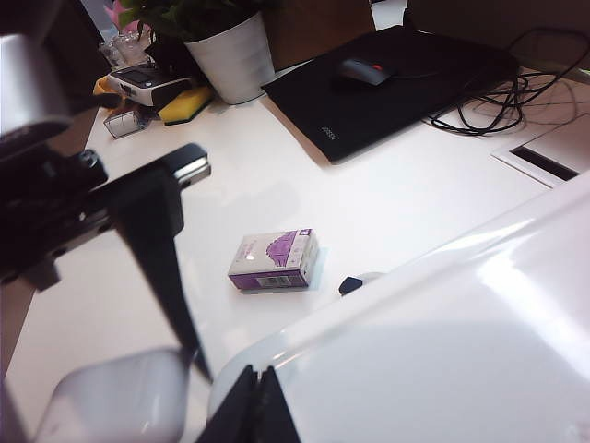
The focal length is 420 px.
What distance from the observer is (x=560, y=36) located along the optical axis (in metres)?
0.49

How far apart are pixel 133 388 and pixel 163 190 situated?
86mm

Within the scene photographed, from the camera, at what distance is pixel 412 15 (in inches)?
30.03

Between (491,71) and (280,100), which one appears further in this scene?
(280,100)

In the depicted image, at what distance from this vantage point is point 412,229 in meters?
0.40

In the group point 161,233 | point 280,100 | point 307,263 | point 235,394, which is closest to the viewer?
point 235,394

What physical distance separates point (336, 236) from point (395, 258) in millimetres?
74

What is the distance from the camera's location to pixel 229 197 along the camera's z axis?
0.56m

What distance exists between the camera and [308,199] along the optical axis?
50.0cm

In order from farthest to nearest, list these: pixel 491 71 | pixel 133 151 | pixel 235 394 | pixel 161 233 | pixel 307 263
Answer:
1. pixel 133 151
2. pixel 491 71
3. pixel 307 263
4. pixel 161 233
5. pixel 235 394

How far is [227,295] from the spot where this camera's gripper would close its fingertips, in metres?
0.33

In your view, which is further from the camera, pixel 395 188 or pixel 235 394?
pixel 395 188

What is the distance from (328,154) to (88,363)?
0.35 meters

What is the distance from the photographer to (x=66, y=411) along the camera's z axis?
0.18m

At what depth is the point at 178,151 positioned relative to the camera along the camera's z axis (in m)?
0.20

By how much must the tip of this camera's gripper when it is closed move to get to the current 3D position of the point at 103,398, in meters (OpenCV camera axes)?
(-0.075, 0.039, 0.084)

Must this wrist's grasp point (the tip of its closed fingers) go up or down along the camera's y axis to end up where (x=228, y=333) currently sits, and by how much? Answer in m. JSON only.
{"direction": "down", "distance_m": 0.064}

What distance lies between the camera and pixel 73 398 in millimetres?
183

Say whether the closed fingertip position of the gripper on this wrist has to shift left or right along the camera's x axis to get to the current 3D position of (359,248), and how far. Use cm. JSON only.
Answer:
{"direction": "right", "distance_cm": 6.7}

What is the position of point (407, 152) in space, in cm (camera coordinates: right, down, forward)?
(13.0, -8.2, 50.8)

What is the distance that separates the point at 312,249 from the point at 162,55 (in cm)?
75.3

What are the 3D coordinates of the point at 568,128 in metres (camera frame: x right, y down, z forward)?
(0.281, -0.096, 0.441)

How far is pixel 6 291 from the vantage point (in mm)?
563

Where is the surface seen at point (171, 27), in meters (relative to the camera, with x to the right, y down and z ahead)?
(-0.231, -0.348, 0.760)

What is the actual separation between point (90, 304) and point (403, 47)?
24.34 inches

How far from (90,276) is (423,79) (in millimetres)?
518
